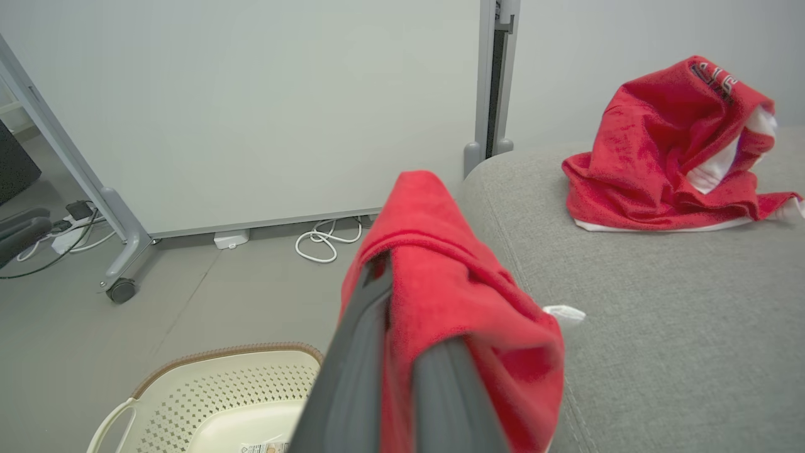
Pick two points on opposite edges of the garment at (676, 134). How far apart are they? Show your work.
Actual size: about 14.5 cm
Endpoints: (667, 68), (689, 230)
Size in pixels = sqrt((689 - 667)^2 + (230 - 68)^2) = 163 px
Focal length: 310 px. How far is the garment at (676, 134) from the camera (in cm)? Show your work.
Distance = focal length * actual size / size in pixels = 310 * 14.5 / 163 = 27.6 cm
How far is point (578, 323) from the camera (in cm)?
22.6
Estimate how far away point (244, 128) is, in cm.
68.8
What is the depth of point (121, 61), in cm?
58.8
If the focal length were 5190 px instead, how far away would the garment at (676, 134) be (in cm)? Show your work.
Distance = focal length * actual size / size in pixels = 5190 * 14.5 / 163 = 461.7 cm
